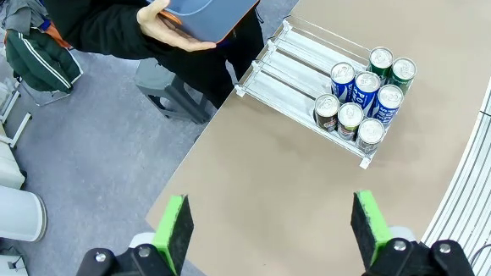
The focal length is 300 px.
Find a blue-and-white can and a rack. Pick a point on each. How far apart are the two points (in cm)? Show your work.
Blue-and-white can: pixel (390, 96), depth ≈ 57.0 cm
Rack: pixel (286, 80), depth ≈ 77.8 cm
Difference across the image ≈ 20.2 cm
Depth difference = 77.8 − 57.0 = 20.8 cm
Total distance = √(difference across the image² + depth difference²) = √(20.2² + 20.8²) = 29.0 cm
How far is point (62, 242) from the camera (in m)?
1.62
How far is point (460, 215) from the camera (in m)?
0.69
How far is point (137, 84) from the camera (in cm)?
148.1
